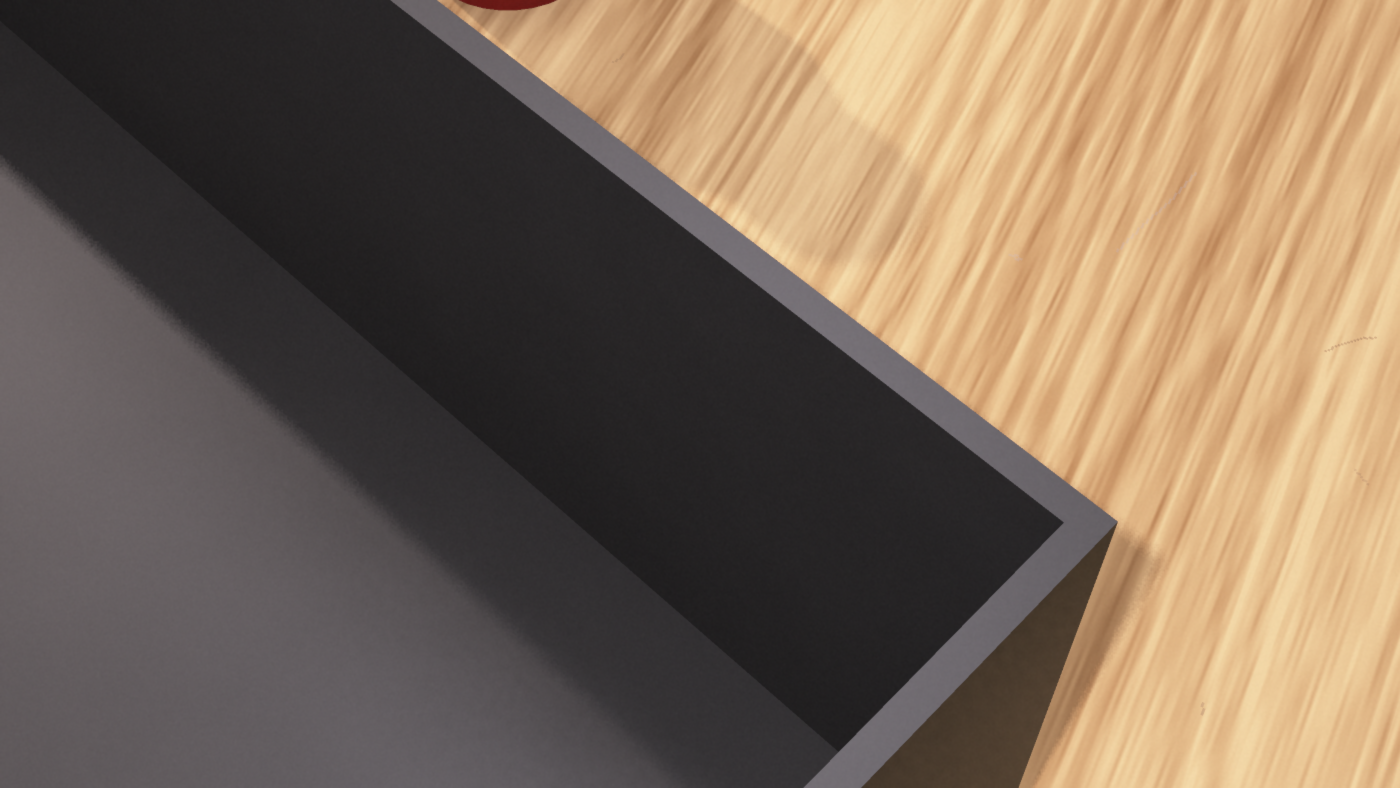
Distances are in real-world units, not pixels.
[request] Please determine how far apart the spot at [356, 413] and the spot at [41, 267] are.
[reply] 74 mm
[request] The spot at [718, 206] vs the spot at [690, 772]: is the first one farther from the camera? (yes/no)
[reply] Yes
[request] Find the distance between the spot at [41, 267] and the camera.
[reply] 409 mm
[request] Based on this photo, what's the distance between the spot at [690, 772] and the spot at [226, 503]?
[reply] 101 mm
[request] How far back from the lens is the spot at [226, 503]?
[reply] 380 mm
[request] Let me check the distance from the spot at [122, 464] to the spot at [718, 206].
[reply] 129 mm
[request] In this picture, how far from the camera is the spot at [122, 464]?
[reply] 385 mm
